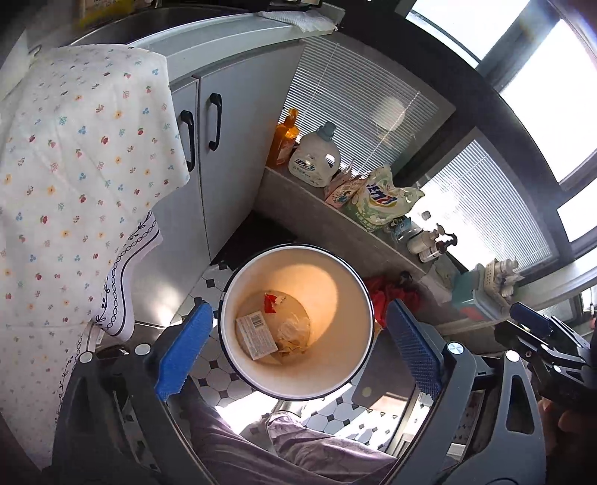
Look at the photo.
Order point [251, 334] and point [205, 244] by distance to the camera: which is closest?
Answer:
point [251, 334]
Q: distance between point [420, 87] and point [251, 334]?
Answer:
~30.7 inches
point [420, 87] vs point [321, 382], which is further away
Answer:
point [420, 87]
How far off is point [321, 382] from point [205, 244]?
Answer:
~21.6 inches
